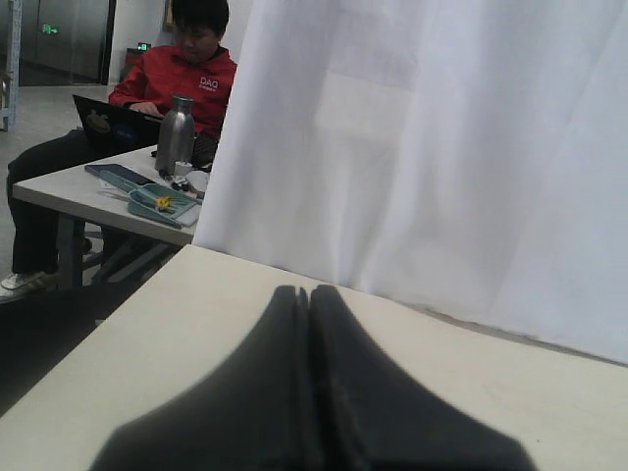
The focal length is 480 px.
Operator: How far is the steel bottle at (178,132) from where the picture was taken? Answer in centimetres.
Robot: It's 99.1 cm away.
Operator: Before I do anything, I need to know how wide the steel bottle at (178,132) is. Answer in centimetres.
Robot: Something like 7.0 cm.
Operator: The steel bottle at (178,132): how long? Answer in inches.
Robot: Around 7.0 in long.
